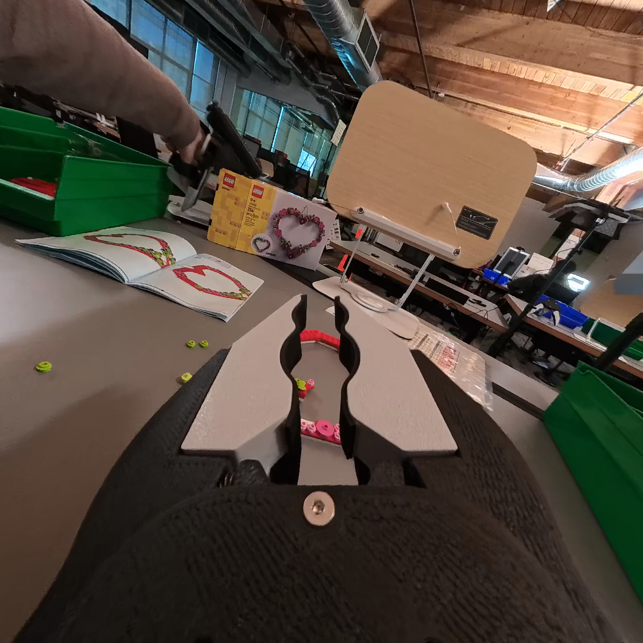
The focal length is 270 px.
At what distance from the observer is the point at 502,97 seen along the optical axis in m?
4.332

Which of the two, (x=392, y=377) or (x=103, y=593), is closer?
(x=103, y=593)

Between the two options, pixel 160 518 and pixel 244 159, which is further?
pixel 244 159

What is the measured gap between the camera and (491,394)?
429 millimetres

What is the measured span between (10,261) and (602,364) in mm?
905

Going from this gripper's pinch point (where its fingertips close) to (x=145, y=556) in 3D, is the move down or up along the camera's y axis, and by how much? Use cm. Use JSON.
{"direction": "down", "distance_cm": 5.2}

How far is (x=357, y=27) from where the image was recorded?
333.1 cm

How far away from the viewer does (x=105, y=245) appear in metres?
0.342

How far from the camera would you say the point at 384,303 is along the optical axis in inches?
24.16

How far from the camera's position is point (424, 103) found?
473mm

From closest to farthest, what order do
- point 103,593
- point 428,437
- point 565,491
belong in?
point 103,593 → point 428,437 → point 565,491

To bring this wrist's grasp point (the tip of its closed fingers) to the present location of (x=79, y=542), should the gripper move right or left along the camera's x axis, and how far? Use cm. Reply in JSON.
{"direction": "left", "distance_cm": 4.5}

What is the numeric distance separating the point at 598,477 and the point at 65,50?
2.414 ft

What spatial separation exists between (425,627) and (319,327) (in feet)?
1.222

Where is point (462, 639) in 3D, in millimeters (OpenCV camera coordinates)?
(19, 43, 37)

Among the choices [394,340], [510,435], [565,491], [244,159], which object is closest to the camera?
[394,340]

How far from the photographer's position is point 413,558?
0.044m

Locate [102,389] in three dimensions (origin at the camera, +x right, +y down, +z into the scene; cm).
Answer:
(-15.9, 4.9, 19.6)

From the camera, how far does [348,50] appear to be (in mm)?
3630

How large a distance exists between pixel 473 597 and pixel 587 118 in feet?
20.732

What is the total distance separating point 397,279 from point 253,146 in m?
3.150

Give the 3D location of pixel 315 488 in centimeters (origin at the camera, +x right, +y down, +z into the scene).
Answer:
(-0.1, 3.3, 5.3)

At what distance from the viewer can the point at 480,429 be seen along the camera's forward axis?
0.068 meters

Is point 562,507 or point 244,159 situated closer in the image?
point 562,507

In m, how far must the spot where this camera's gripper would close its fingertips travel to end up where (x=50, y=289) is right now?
0.287

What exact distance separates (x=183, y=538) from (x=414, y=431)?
0.173 feet

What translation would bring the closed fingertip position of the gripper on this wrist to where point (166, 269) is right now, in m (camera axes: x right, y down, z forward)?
(-0.215, -0.059, 0.223)
